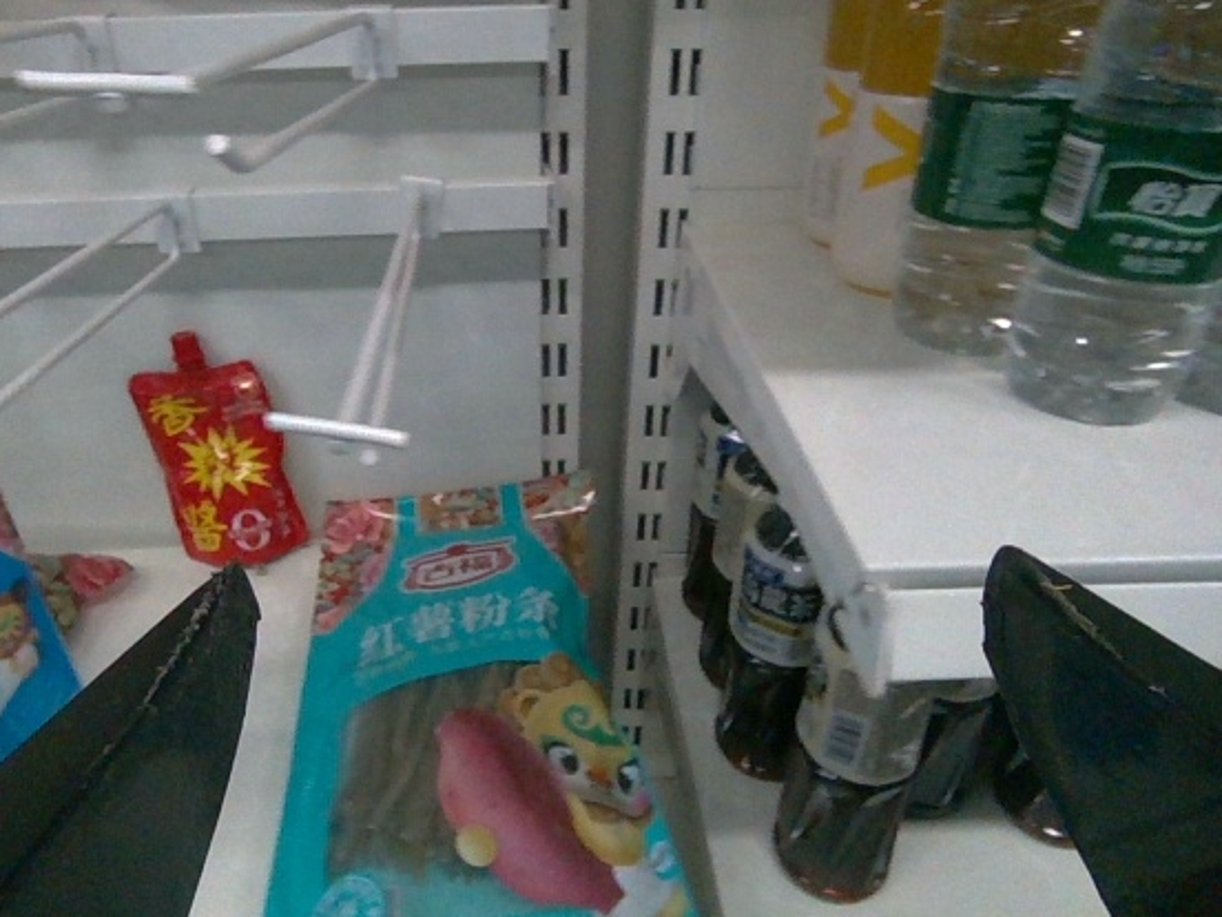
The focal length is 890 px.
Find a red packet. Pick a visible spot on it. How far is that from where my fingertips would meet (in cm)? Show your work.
Where the fingertips would meet: at (610, 610), depth ≈ 10.0 cm
Red packet: at (215, 464), depth ≈ 62.0 cm
Ahead = object depth - fingertip depth = 62.0 - 10.0 = 52.0 cm
Right of the fingertips ≈ -23.0 cm
Down from the fingertips ≈ 1.5 cm
Straight-line distance = sqrt(ahead^2 + right^2 + down^2) = sqrt(52.0^2 + (-23.0)^2 + 1.5^2) = 56.9 cm
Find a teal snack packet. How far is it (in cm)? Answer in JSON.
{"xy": [448, 740], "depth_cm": 45.5}
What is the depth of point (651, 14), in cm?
51.4
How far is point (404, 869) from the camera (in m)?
0.405
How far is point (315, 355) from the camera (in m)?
0.604
